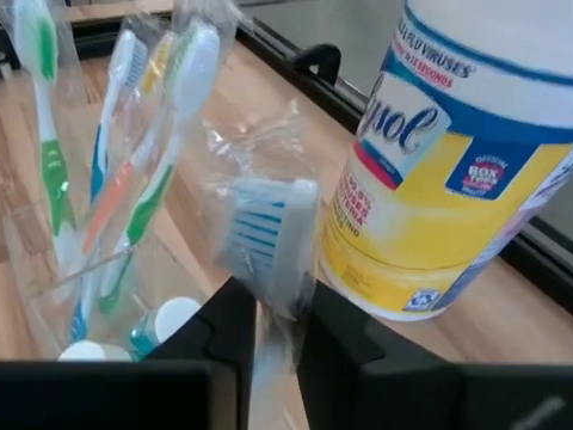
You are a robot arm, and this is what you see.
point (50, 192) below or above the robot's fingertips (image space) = above
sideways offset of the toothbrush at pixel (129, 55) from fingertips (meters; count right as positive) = -0.068
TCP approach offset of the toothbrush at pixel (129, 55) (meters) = 0.132
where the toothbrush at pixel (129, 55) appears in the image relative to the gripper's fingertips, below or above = above
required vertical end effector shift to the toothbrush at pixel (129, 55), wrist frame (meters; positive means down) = -0.064
